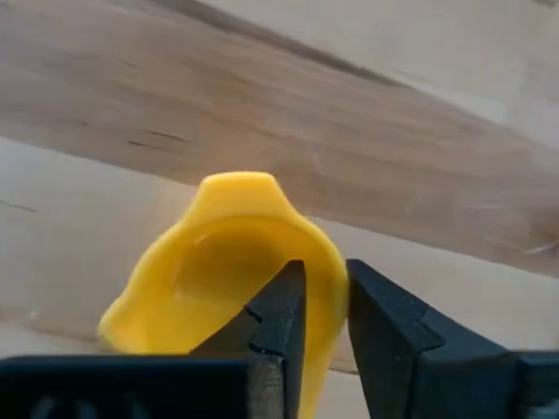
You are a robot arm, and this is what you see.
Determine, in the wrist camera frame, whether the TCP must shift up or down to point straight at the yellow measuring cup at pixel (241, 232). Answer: up
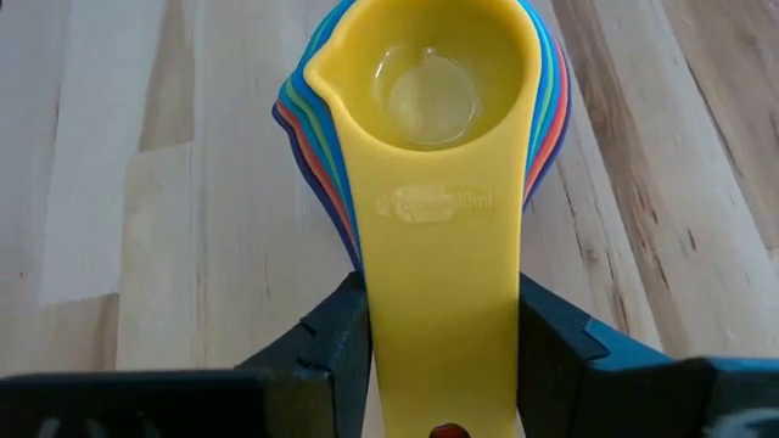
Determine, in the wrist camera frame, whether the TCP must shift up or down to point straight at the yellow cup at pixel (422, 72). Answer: up
